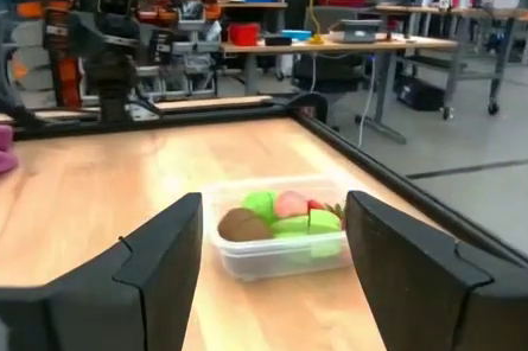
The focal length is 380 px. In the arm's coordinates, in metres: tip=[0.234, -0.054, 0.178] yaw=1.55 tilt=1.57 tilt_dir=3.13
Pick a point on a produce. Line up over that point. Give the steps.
Produce: pixel (285, 224)
Going straight down, the gripper lands: below the picture
Error right in the picture: about 0.034 m
Error up in the picture: about 0.226 m
Picture right, in the arm's axes = (cos(yaw), sin(yaw)) = (cos(1.55), sin(1.55)) = (0.021, 1.000)
Picture up, in the arm's axes = (-sin(yaw), cos(yaw)) = (-1.000, 0.021)
Move = error right * picture right + error up * picture up = 0.034 * (0.021, 1.000) + 0.226 * (-1.000, 0.021) = (-0.225, 0.039) m
Goal = tip + move = (0.234, -0.054) + (-0.225, 0.039) = (0.009, -0.015) m
Length of the move = sqrt((-0.225)^2 + 0.039^2) = 0.228 m
Lined up before moving (within 0.02 m)? 0.228 >= 0.02, so no
